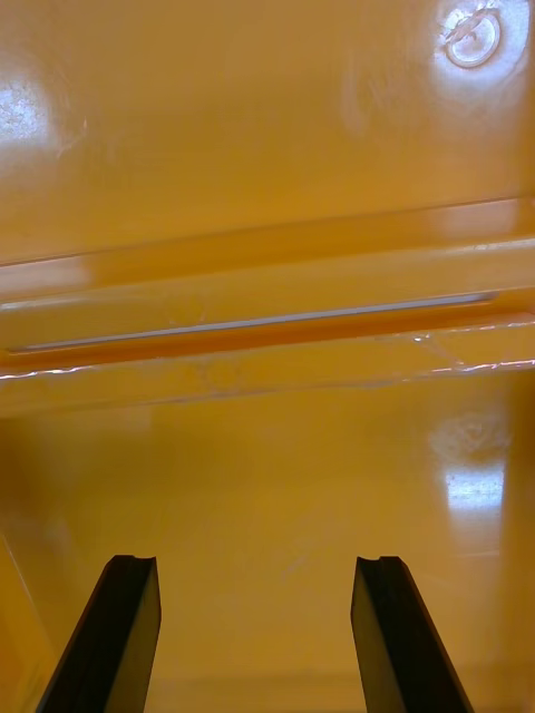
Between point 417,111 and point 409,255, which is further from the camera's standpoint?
point 417,111

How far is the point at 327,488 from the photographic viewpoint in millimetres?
224

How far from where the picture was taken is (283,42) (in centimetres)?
15.6

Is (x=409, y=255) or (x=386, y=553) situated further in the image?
(x=386, y=553)

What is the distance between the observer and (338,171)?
6.71 inches

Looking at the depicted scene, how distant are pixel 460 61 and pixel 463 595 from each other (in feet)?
0.86

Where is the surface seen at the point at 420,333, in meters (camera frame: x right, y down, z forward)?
(0.046, -0.006, 0.124)

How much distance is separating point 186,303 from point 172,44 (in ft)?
0.34

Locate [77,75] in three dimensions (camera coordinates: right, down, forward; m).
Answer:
(-0.067, -0.105, 0.162)

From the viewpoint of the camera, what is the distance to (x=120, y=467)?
0.734 ft

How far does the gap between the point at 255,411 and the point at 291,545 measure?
0.274 feet

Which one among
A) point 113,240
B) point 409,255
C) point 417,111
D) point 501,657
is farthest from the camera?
point 501,657

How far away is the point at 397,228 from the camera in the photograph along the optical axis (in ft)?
0.54

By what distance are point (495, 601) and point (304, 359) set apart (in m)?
0.22

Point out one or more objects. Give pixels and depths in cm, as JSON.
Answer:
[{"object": "round moulded stamp", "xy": [474, 33], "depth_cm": 15.3}]

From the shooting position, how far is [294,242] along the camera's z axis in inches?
6.68

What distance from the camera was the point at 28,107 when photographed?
16.7 centimetres

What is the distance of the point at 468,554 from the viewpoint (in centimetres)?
23.7
